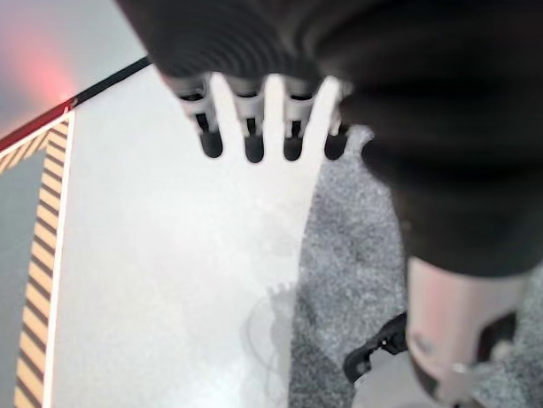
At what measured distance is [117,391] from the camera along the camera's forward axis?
21.84 inches

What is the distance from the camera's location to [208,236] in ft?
2.178

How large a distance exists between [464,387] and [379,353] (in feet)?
1.154

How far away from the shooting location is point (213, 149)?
148 mm

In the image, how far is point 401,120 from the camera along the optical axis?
0.063 m

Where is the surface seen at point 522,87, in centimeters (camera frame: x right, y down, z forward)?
(4.7, -2.2, 5.3)

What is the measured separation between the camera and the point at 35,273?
2.413ft

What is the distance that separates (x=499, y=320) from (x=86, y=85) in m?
1.300

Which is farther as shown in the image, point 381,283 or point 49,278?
point 49,278

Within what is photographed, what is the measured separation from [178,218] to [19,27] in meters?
0.795

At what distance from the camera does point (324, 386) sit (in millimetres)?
479

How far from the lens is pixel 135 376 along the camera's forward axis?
0.559m

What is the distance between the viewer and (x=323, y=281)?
0.558m

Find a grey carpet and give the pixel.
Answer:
(338, 259)

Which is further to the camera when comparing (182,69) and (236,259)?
(236,259)

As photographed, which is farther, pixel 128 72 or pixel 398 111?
pixel 128 72

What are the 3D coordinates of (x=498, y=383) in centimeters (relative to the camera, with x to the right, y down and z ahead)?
(36.5, 28.9, 42.5)

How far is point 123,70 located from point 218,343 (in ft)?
3.281
